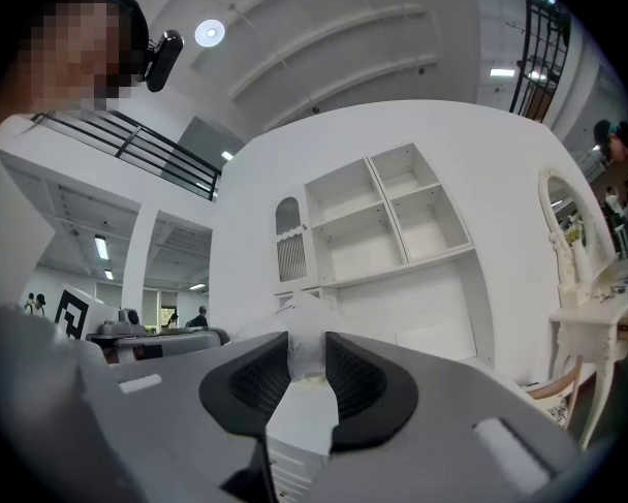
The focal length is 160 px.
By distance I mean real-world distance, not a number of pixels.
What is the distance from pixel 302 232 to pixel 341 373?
2.588ft

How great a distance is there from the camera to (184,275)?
155.72 inches

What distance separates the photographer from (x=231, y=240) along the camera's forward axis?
5.375 ft

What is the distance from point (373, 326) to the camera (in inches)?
31.11

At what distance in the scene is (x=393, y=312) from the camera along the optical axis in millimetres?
762

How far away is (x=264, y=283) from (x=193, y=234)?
74.73 inches

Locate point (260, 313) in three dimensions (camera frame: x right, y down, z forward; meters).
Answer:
(-0.437, 0.512, 1.198)

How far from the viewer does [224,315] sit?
143.3 centimetres

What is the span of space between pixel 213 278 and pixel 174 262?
262.8cm

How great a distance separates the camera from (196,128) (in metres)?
2.167

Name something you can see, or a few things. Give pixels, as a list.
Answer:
- white pack (302,318)

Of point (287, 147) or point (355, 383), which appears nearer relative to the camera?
point (355, 383)

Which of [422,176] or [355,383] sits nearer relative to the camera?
[355,383]

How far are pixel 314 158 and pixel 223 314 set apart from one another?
1.812 metres

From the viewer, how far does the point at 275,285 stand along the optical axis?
33.60 inches

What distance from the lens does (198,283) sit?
15.044ft

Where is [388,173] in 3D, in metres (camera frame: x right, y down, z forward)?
(0.477, -0.498, 0.876)

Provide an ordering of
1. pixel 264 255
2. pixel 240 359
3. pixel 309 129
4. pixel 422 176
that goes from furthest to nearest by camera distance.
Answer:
1. pixel 309 129
2. pixel 264 255
3. pixel 422 176
4. pixel 240 359
